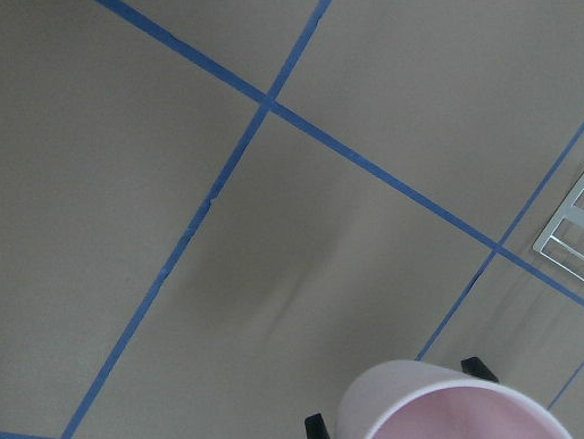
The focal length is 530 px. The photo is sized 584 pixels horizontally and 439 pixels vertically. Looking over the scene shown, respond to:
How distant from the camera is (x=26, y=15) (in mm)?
372

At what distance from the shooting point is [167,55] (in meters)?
0.42

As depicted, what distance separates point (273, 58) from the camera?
18.01 inches

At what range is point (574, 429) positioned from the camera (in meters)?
1.03

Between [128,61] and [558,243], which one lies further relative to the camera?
[558,243]

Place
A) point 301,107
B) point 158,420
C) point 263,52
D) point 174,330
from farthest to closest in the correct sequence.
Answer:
point 158,420
point 174,330
point 301,107
point 263,52

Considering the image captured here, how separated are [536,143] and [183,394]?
0.51m

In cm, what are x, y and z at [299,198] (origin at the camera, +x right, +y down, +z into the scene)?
(0.7, -2.1, 52.9)

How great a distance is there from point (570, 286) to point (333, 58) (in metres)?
0.57

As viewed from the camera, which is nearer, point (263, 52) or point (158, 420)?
point (263, 52)

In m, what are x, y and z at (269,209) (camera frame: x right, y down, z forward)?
(-0.022, -0.009, 0.520)

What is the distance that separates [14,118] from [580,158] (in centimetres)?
65.1

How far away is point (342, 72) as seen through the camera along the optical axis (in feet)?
1.61

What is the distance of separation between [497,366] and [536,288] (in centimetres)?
14.2

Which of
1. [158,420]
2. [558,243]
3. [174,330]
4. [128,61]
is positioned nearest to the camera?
[128,61]

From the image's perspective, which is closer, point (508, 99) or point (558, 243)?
point (508, 99)

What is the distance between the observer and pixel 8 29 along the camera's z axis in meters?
0.37

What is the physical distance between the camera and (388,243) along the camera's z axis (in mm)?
605

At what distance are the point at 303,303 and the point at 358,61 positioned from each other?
0.863 ft

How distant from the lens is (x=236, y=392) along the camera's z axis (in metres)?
0.60

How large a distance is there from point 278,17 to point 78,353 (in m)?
0.35

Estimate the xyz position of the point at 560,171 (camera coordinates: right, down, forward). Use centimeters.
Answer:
(35.0, -6.3, 68.0)

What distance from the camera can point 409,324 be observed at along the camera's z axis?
680 mm
